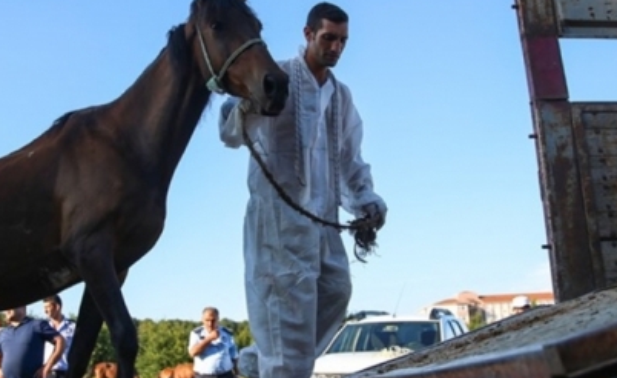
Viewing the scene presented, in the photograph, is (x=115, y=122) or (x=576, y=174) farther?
(x=576, y=174)

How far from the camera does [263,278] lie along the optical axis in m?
5.15

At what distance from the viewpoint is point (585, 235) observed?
19.8 feet

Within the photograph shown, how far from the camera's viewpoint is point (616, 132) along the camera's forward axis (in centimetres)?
634

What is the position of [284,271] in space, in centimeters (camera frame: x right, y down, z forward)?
(-13, 45, 511)

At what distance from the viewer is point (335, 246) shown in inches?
216

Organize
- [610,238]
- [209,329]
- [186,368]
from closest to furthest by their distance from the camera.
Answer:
[610,238]
[209,329]
[186,368]

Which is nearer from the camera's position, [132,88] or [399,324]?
[132,88]

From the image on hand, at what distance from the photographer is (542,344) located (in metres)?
2.56

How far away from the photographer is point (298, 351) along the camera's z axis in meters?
5.11

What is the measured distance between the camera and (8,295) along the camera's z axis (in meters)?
4.91

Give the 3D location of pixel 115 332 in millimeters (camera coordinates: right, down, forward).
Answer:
(-914, 682, 4402)

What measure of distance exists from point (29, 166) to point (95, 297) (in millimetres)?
899

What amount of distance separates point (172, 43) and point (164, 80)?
221 millimetres

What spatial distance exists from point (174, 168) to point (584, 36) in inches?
132

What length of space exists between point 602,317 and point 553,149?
9.34ft

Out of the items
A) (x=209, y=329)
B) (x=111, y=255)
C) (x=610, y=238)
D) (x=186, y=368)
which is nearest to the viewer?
(x=111, y=255)

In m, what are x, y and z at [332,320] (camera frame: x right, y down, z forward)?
(0.14, 0.76, 5.46)

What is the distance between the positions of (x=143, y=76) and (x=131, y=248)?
106 centimetres

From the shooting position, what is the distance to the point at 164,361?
3693 cm

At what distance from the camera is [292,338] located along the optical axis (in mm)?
5098

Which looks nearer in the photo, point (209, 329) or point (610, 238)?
point (610, 238)

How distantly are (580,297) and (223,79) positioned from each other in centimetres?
237
